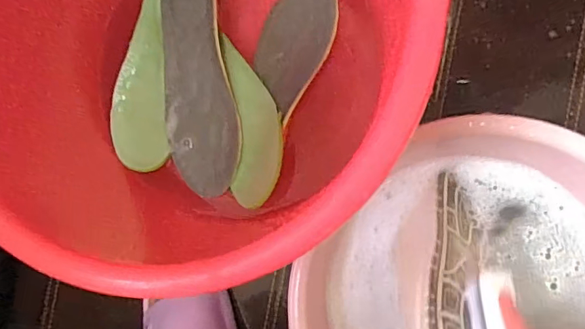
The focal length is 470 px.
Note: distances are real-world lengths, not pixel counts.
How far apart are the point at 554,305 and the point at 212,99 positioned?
0.40 meters

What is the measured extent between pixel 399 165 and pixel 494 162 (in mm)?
97

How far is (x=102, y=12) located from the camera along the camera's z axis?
0.52 m

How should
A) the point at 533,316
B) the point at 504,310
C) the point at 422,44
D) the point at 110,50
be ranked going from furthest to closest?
the point at 110,50 > the point at 533,316 > the point at 504,310 > the point at 422,44

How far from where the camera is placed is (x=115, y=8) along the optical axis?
1.766ft

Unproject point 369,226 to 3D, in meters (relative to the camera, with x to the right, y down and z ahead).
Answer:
(0.081, 0.065, 0.497)

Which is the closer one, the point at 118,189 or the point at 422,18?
the point at 422,18

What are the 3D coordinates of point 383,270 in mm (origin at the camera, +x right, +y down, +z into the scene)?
(95, 111, 491)

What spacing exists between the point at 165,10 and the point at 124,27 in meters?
0.09

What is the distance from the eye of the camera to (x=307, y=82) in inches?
18.06

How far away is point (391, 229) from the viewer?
49.2cm

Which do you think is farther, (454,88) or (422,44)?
(454,88)

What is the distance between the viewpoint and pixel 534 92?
0.56 meters

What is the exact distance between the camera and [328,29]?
1.507 ft

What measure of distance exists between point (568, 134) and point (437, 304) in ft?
0.63

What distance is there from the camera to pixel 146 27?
0.49 meters

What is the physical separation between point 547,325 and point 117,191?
0.46 m

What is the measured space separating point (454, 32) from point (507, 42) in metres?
0.06

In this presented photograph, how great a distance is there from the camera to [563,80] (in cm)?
55.1

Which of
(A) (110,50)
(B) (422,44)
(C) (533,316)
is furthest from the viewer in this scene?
(A) (110,50)

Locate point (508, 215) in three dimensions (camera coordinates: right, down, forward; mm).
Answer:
(223, 53, 489)

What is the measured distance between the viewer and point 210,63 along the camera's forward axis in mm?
482

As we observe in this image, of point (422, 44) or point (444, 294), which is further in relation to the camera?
point (444, 294)
